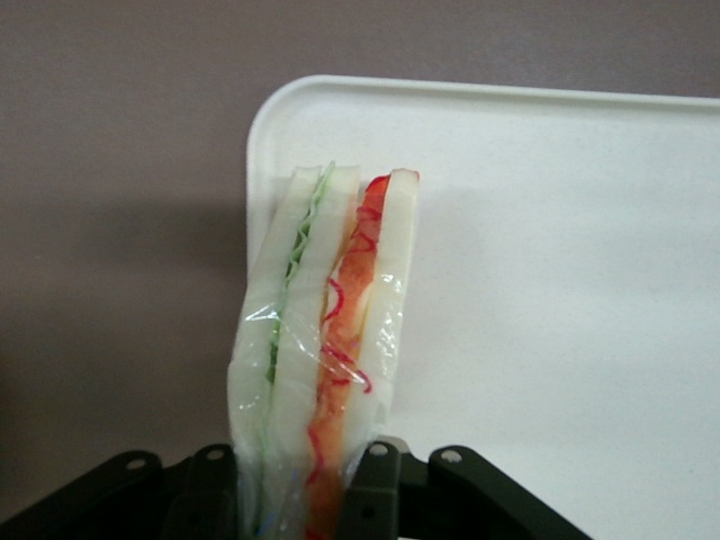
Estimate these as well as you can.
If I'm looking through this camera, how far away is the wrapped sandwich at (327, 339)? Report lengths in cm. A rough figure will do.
12 cm.
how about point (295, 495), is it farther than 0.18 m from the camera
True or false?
false
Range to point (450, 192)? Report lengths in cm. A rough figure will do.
About 21 cm from the camera.
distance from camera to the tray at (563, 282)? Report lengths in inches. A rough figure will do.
Maybe 9 in.
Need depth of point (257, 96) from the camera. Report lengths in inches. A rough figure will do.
8 in, roughly.
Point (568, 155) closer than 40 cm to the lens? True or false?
true
